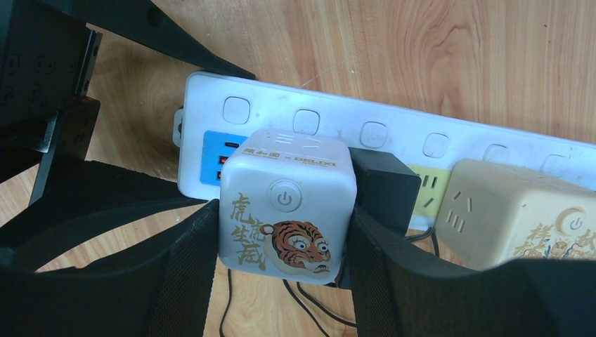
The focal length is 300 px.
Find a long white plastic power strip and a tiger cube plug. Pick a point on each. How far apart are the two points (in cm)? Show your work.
Long white plastic power strip: at (235, 105), depth ≈ 17.5 cm
Tiger cube plug: at (288, 177), depth ≈ 12.2 cm
Offset across the image ≈ 5.1 cm
Depth offset = 17.5 - 12.2 = 5.3 cm
Distance = √(offset across the image² + depth offset²) = √(5.1² + 5.3²) = 7.4 cm
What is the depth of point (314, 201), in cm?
12.4
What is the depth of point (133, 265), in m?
0.072
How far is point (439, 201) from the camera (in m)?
0.197
